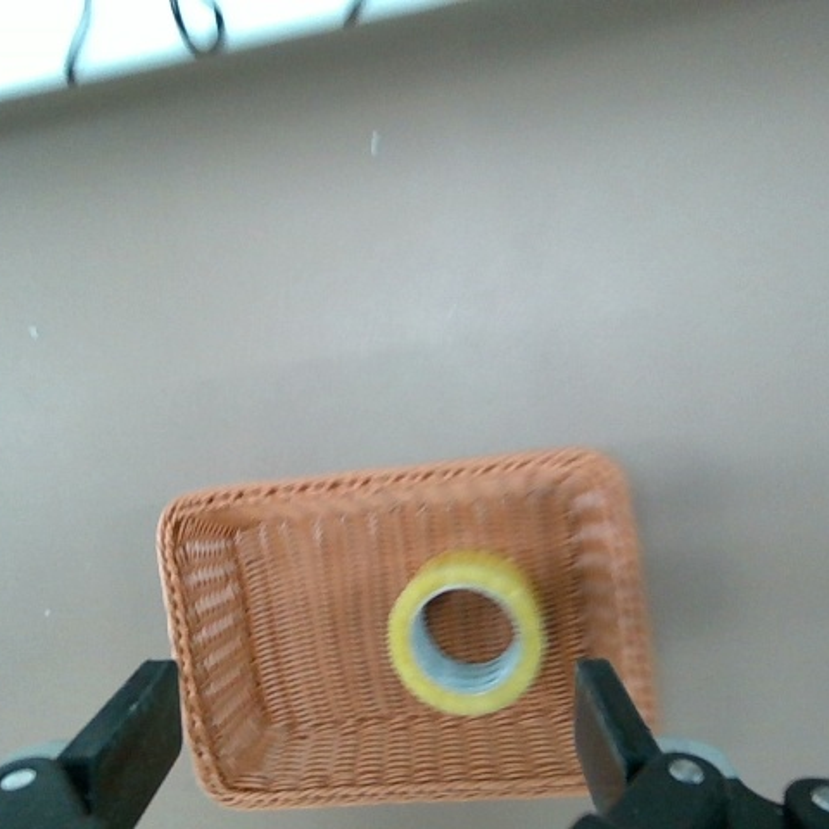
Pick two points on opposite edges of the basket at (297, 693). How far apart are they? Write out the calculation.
Actual span ≈ 23.7 cm
Edges: (389, 470), (427, 798)
Span in the image = √((427 − 389)² + (798 − 470)²) = 330 px
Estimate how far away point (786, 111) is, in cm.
48.2
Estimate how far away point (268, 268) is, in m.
0.537
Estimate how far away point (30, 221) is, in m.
0.562
